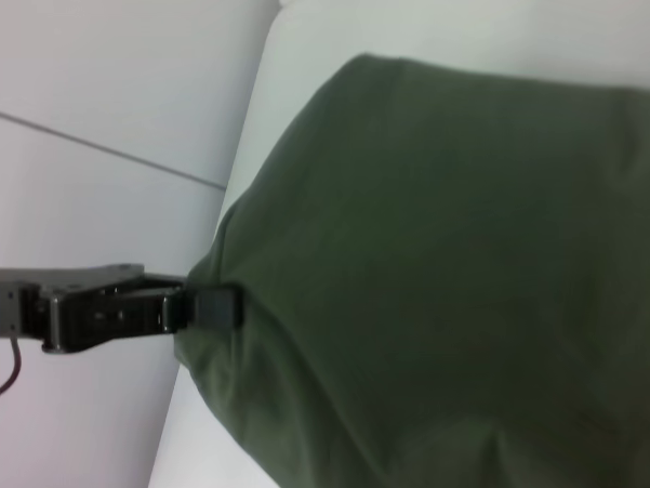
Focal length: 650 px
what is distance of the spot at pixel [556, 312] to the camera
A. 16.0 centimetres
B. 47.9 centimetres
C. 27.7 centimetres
C
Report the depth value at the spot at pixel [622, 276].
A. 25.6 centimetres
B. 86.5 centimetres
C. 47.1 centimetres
A
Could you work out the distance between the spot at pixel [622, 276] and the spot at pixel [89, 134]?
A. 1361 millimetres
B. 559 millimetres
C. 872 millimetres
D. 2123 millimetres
B
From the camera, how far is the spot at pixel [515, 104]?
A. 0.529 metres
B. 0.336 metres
B
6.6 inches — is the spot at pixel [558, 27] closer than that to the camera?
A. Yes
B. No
B
